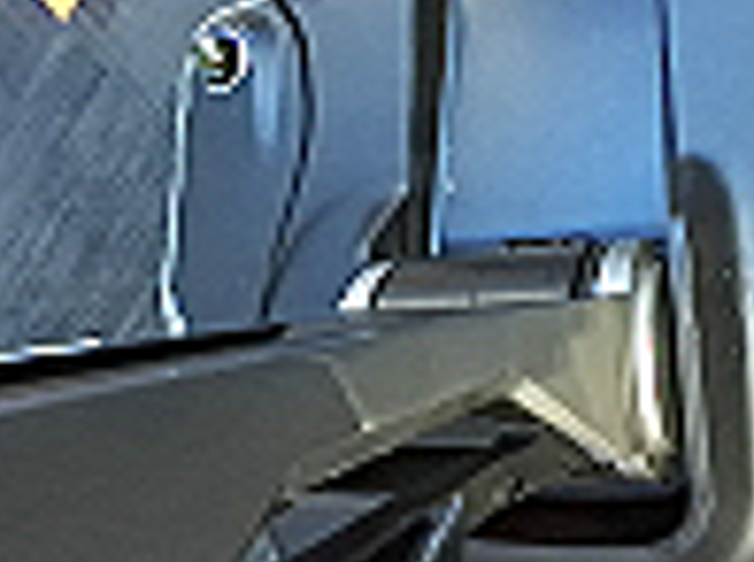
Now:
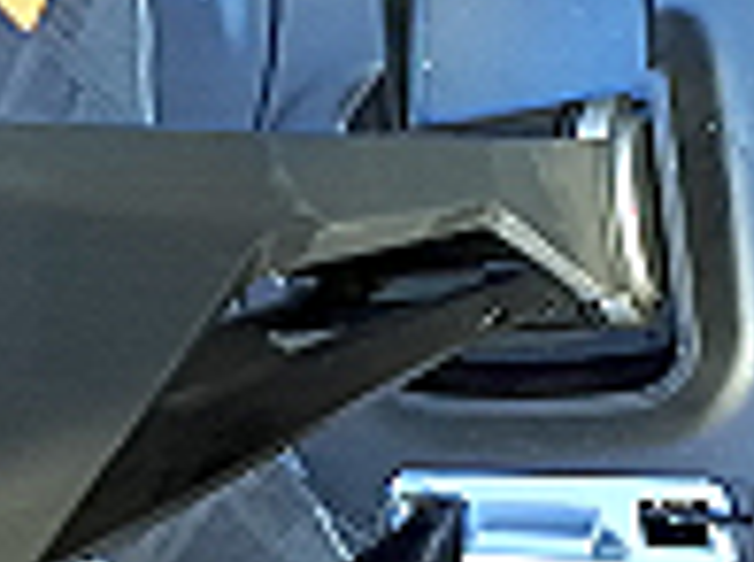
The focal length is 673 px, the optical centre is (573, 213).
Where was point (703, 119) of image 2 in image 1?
[720, 266]
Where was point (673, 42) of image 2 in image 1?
[692, 188]
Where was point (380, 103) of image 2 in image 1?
[403, 225]
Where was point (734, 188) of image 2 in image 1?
[750, 337]
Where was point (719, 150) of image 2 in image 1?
[735, 296]
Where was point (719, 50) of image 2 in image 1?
[735, 195]
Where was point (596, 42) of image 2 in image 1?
[616, 180]
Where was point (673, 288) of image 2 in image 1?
[688, 442]
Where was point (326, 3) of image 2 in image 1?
[356, 126]
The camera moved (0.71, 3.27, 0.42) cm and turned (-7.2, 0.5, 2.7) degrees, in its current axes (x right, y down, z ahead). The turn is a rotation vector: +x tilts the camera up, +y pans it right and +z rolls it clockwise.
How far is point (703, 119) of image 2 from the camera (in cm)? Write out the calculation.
Match in image 1: (720, 266)
Lens distortion: small
Corrected for the turn = (720, 266) rotated by (7.2, -0.5, -2.7) degrees = (714, 174)
Disparity in y = 174 - 119 = 55 px
Pixels from centre = 174 - 213 = -39 px
Depth = (focal length * move down - pixels from centre * move ahead) / disparity = (673 * 3.27 - (-39) * 0.42) / 55 = (2200.71 - (-16.38)) / 55 = 2217.09 / 55 = 40.3 cm
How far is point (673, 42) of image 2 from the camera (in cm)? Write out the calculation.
Match in image 1: (692, 188)
Lens distortion: small
Corrected for the turn = (692, 188) rotated by (7.2, -0.5, -2.7) degrees = (684, 97)
Disparity in y = 97 - 42 = 55 px
Pixels from centre = 97 - 213 = -116 px
Depth = (focal length * move down - pixels from centre * move ahead) / disparity = (673 * 3.27 - (-116) * 0.42) / 55 = (2200.71 - (-48.72)) / 55 = 2249.43 / 55 = 40.9 cm
